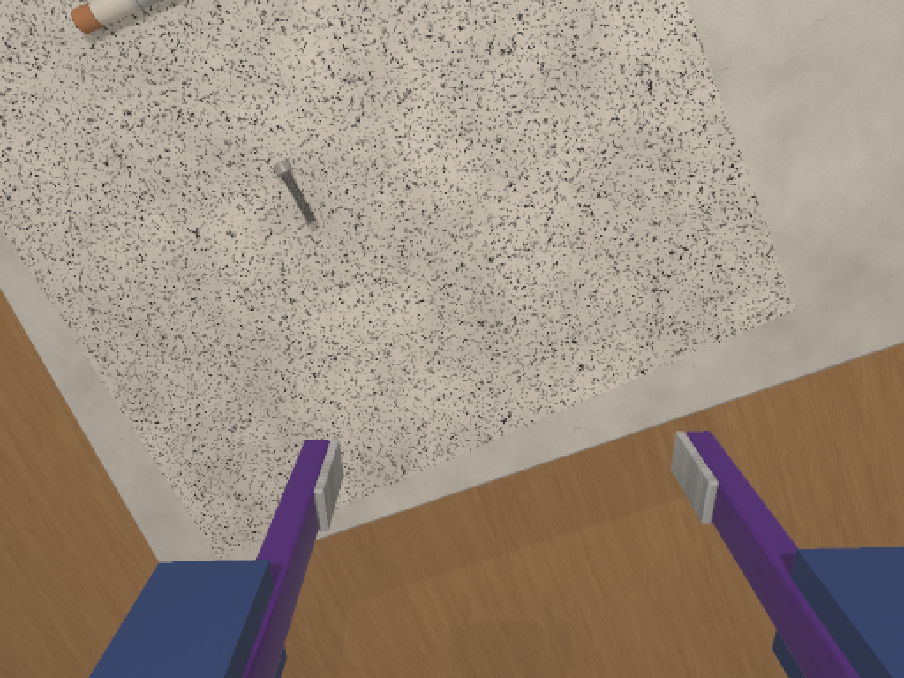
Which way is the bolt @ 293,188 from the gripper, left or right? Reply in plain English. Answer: The bolt @ 293,188? left.
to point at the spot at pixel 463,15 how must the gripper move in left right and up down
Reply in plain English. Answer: About 0.5 cm to the left and 10.5 cm up.
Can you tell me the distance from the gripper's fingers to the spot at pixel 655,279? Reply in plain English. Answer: 25.1 cm away.
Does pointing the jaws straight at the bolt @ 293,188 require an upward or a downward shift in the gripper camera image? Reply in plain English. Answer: Up, toward the bolt @ 293,188.
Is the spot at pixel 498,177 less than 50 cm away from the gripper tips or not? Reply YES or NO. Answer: YES
